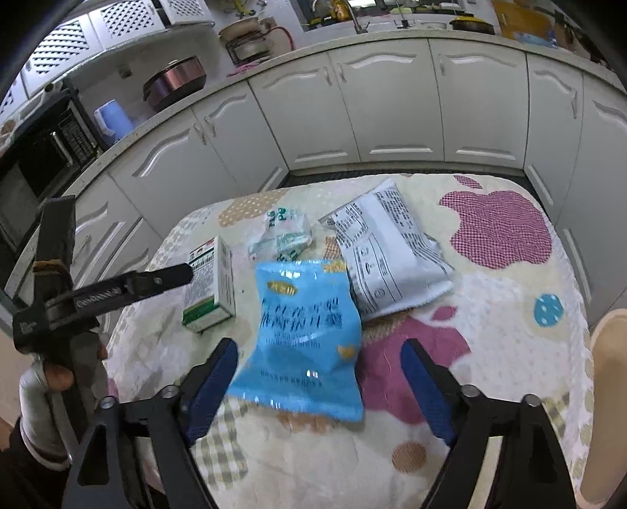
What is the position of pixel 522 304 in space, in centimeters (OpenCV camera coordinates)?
(15.8, 2.0, 13.4)

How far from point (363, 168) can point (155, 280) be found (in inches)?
51.70

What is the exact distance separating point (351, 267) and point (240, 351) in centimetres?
11.7

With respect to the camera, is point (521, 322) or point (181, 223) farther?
point (181, 223)

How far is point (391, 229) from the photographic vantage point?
0.556 feet

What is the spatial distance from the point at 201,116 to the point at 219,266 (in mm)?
921

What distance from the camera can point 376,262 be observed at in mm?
169

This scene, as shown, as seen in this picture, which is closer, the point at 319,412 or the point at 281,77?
the point at 319,412

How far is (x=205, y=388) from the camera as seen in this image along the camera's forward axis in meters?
0.07

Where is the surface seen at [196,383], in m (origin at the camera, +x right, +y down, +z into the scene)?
(-0.043, 0.038, 0.074)

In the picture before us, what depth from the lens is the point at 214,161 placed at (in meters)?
0.88

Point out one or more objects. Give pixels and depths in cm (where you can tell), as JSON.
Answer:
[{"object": "quilt", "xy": [502, 352], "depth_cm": 12.3}, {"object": "grey sleeve", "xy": [36, 408]}, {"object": "crumpled clear wrapper", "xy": [286, 235]}, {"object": "blue snack bag", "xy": [310, 333], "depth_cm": 13.9}, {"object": "carton", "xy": [214, 286], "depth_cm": 21.3}, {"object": "white printed bag", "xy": [388, 259], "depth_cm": 16.2}]

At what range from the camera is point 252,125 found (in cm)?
104.6

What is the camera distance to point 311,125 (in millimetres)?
1106

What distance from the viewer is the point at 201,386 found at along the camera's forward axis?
0.07m

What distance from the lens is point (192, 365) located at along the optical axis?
20.1 centimetres

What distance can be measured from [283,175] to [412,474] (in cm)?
148.3

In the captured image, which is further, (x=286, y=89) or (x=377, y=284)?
(x=286, y=89)
